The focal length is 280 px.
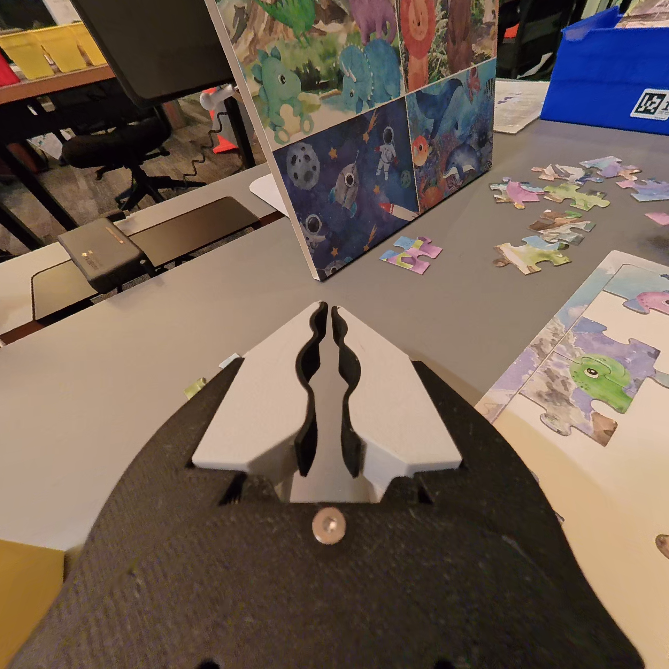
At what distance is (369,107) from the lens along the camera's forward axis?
238 mm

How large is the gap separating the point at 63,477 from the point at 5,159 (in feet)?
5.631

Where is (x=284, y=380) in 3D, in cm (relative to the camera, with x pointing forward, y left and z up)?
(8.7, 1.5, -1.4)

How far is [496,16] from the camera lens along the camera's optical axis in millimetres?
287

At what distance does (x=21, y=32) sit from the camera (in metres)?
0.872

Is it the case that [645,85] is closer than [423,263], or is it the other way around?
[423,263]

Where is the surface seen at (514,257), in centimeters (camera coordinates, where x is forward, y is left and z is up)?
(26.3, -16.8, 7.2)

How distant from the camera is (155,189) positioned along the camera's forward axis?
5.801 ft

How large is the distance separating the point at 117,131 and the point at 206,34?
190.2 centimetres

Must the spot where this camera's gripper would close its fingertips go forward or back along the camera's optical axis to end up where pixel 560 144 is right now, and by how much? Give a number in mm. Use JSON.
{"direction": "forward", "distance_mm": 245}

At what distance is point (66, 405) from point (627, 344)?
41.0 cm

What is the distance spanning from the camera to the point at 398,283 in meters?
0.259

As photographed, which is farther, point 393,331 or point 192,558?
point 393,331

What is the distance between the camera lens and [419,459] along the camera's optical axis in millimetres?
65

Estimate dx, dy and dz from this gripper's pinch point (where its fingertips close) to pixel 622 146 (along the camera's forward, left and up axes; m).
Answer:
(0.223, -0.385, 0.238)

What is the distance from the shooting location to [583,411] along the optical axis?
0.171 m

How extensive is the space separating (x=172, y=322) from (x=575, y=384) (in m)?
0.316

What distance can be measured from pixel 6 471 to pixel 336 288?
0.266 meters

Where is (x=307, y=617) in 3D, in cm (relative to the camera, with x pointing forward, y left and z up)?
(4.0, 0.4, -4.1)

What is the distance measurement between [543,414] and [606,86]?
51.4 centimetres

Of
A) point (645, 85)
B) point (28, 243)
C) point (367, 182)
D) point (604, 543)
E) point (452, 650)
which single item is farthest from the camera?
point (28, 243)

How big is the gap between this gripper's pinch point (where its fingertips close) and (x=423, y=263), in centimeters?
15.5

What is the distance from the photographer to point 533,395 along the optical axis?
18.1 cm

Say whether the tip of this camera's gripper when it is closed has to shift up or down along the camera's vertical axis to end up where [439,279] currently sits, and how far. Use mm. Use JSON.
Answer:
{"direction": "up", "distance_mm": 36}

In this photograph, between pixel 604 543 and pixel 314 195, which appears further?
pixel 314 195

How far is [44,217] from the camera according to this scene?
2062mm

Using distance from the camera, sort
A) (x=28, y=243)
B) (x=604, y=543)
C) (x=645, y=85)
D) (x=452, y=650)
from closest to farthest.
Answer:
1. (x=452, y=650)
2. (x=604, y=543)
3. (x=645, y=85)
4. (x=28, y=243)
